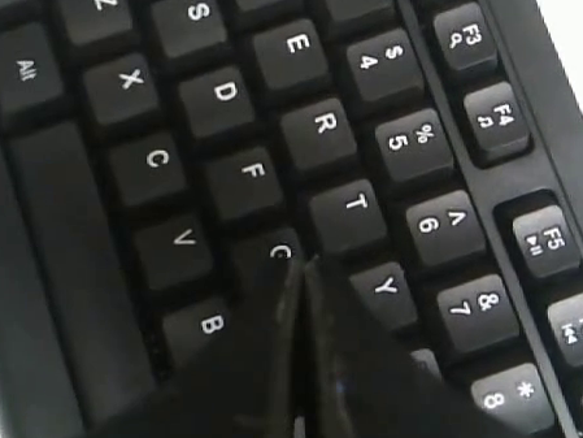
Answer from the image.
(1) Is the spot at (42, 306) nearer than 0.07 m to the camera or not? (Y/N)
Solution: N
(2) How far off is the spot at (130, 190) from whoever took this picture? Use a full sentence.
Solution: From the viewpoint of this photo, the spot at (130, 190) is 0.138 m away.
(3) What's the camera depth reading for the spot at (474, 51)? Use a full sentence.
Solution: From the viewpoint of this photo, the spot at (474, 51) is 0.137 m away.
